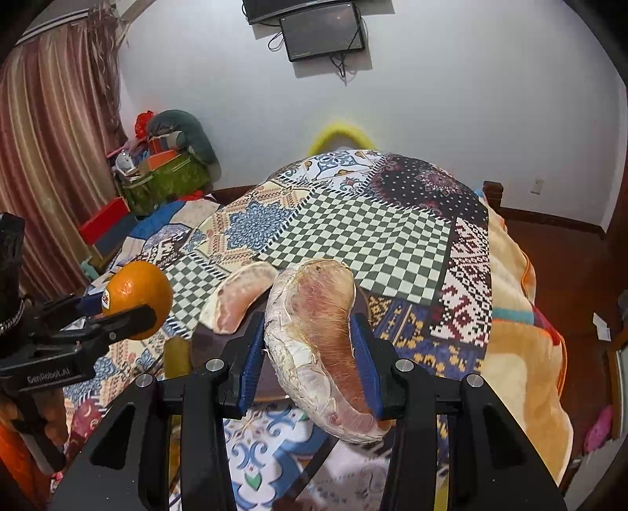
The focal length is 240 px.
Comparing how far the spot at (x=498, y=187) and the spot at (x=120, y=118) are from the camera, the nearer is the spot at (x=498, y=187).
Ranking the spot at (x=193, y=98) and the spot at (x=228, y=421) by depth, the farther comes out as the spot at (x=193, y=98).
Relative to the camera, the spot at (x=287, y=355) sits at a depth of 99 millimeters.
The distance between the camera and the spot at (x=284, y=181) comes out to 496 millimeters.
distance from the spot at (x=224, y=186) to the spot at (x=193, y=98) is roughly 720 millimeters
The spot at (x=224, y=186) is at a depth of 1692 millimeters.
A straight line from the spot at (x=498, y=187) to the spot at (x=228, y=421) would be 849 millimeters long.
